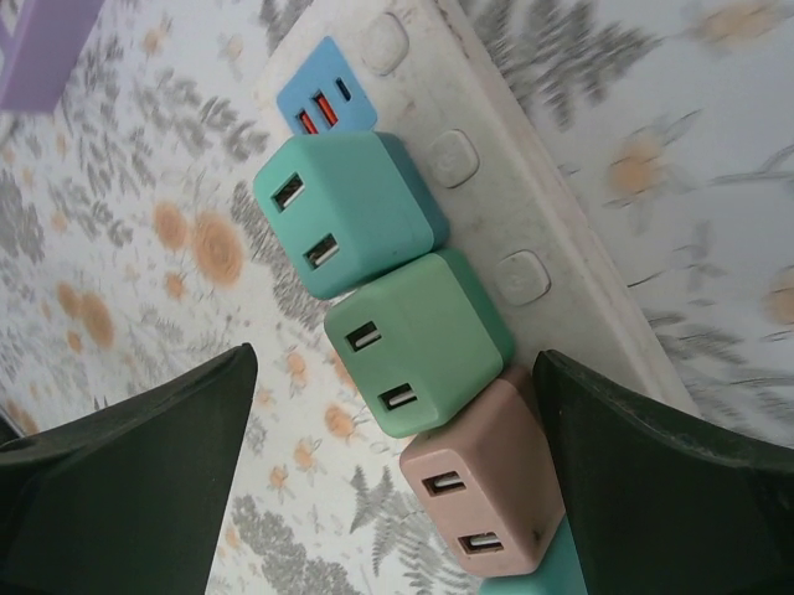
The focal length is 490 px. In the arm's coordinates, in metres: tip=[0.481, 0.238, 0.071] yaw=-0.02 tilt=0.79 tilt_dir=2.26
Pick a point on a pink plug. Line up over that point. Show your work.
Pink plug: pixel (491, 490)
Going straight down, the gripper lands at: (393, 358)
Gap right in the picture: about 0.039 m
Gap up in the picture: about -0.022 m
Picture right, in the arm's axes = (cos(yaw), sin(yaw)) = (cos(-0.02), sin(-0.02)) = (1.000, -0.020)
Picture up, in the arm's axes = (-sin(yaw), cos(yaw)) = (0.020, 1.000)
Move = gap right * picture right + gap up * picture up = 0.039 * (1.000, -0.020) + (-0.022) * (0.020, 1.000) = (0.039, -0.023) m
New position = tip + move = (0.481, 0.238) + (0.039, -0.023) = (0.520, 0.215) m
Length of the move = sqrt(0.039^2 + (-0.023)^2) = 0.045 m
Lined up before the move (within 0.02 m)? 0.045 >= 0.02, so no
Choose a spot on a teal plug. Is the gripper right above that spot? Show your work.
Teal plug: pixel (347, 212)
Going straight down, the gripper lands at: (393, 358)
Gap right in the picture: about -0.007 m
Gap up in the picture: about 0.045 m
Picture right, in the arm's axes = (cos(yaw), sin(yaw)) = (cos(-0.02), sin(-0.02)) = (1.000, -0.020)
Picture up, in the arm's axes = (-sin(yaw), cos(yaw)) = (0.020, 1.000)
Move = gap right * picture right + gap up * picture up = -0.007 * (1.000, -0.020) + 0.045 * (0.020, 1.000) = (-0.006, 0.045) m
New position = tip + move = (0.481, 0.238) + (-0.006, 0.045) = (0.475, 0.283) m
Length of the move = sqrt((-0.006)^2 + 0.045^2) = 0.045 m
Lined up (within 0.02 m)? 0.045 >= 0.02, so no
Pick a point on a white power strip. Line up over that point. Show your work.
White power strip: pixel (521, 223)
Going straight down, the gripper lands at: (393, 358)
Gap right in the picture: about 0.028 m
Gap up in the picture: about 0.040 m
Picture right, in the arm's axes = (cos(yaw), sin(yaw)) = (cos(-0.02), sin(-0.02)) = (1.000, -0.020)
Picture up, in the arm's axes = (-sin(yaw), cos(yaw)) = (0.020, 1.000)
Move = gap right * picture right + gap up * picture up = 0.028 * (1.000, -0.020) + 0.040 * (0.020, 1.000) = (0.029, 0.039) m
New position = tip + move = (0.481, 0.238) + (0.029, 0.039) = (0.510, 0.277) m
Length of the move = sqrt(0.029^2 + 0.039^2) = 0.049 m
Lined up before the move (within 0.02 m)? 0.049 >= 0.02, so no
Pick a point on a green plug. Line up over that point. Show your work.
Green plug: pixel (414, 342)
Going straight down, the gripper lands at: (393, 358)
Gap right in the picture: about 0.015 m
Gap up in the picture: about 0.012 m
Picture right, in the arm's axes = (cos(yaw), sin(yaw)) = (cos(-0.02), sin(-0.02)) = (1.000, -0.020)
Picture up, in the arm's axes = (-sin(yaw), cos(yaw)) = (0.020, 1.000)
Move = gap right * picture right + gap up * picture up = 0.015 * (1.000, -0.020) + 0.012 * (0.020, 1.000) = (0.015, 0.012) m
New position = tip + move = (0.481, 0.238) + (0.015, 0.012) = (0.496, 0.250) m
Length of the move = sqrt(0.015^2 + 0.012^2) = 0.019 m
Lined up before the move (within 0.02 m)? 0.019 < 0.02, so yes
